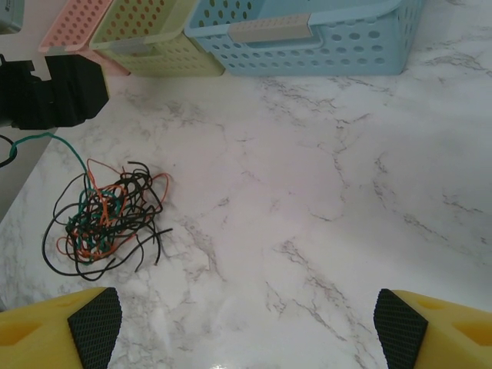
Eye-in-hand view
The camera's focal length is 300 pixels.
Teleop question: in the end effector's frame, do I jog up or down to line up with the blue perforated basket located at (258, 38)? up
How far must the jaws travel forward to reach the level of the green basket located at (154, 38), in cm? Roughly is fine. around 31 cm
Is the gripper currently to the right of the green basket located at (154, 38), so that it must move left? yes
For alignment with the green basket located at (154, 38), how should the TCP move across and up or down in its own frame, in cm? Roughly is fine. left: 11 cm; up: 7 cm
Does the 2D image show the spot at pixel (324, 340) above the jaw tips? no
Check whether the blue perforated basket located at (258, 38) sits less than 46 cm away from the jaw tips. yes
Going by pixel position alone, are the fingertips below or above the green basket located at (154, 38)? below
